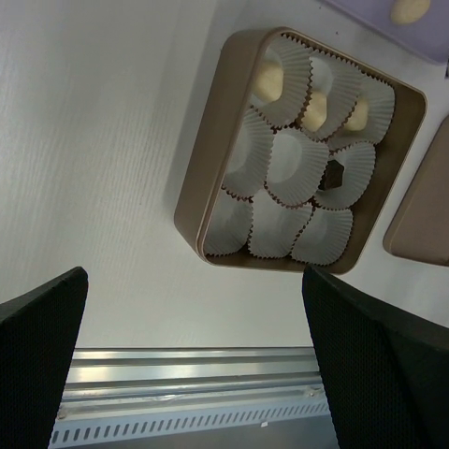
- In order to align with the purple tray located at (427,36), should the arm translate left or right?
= right
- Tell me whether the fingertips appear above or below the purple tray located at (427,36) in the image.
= below
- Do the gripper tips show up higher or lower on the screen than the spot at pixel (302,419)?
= higher
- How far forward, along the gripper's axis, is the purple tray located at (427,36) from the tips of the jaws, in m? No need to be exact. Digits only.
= 0.29
